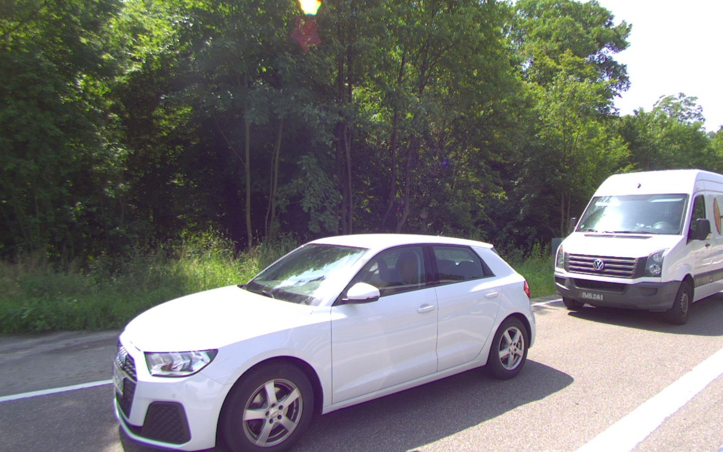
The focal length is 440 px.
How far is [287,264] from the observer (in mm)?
4443

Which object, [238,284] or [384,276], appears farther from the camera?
[238,284]

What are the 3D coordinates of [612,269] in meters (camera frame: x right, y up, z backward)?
(4.04, -0.68, -7.00)

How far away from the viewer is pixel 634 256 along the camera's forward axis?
22.1 feet

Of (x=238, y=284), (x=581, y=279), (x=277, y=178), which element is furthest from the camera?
(x=277, y=178)

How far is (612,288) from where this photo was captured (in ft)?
22.8

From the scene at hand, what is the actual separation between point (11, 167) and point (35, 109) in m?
1.22

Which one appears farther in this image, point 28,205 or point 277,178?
point 277,178

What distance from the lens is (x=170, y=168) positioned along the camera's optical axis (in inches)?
652

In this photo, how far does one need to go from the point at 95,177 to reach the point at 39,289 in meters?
5.32

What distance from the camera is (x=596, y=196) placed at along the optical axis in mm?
8505

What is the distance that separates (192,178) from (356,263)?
45.7ft

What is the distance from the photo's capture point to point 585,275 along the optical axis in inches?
285

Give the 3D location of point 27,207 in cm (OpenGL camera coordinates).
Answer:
(-776, 42, -1069)

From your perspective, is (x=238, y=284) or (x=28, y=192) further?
(x=28, y=192)

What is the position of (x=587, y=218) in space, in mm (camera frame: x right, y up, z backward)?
(4324, 146, -8324)

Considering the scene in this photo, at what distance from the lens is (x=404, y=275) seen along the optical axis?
4.24 metres

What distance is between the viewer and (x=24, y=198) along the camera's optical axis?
11261 millimetres

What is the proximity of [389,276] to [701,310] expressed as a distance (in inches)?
277

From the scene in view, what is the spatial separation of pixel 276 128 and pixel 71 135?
5.97 meters

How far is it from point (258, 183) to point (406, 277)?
37.5ft

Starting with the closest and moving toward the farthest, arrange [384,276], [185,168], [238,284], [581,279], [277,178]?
[384,276] < [238,284] < [581,279] < [277,178] < [185,168]

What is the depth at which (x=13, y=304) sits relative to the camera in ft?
21.3
